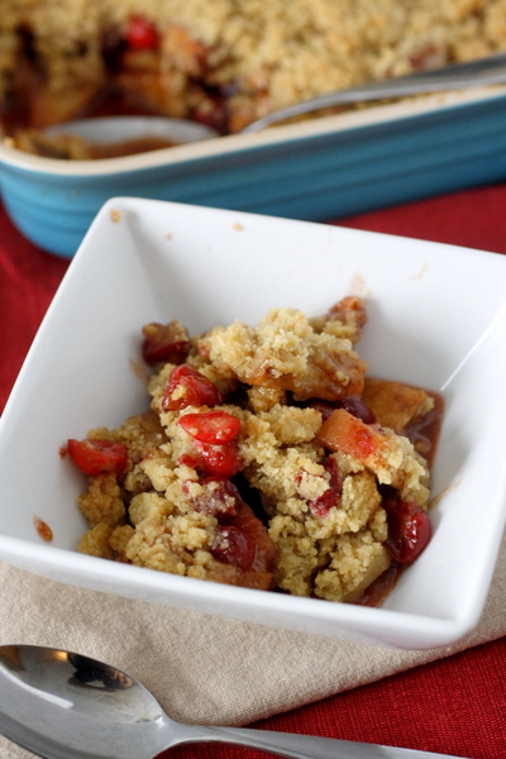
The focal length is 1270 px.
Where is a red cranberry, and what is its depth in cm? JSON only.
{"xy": [406, 529], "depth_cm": 32.9}
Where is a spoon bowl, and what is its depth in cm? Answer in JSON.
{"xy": [133, 129], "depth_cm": 51.9}
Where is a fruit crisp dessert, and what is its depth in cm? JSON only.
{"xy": [267, 459], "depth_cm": 32.9}
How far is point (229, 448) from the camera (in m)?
0.328
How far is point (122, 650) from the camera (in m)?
0.339
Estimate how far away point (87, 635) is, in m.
0.342
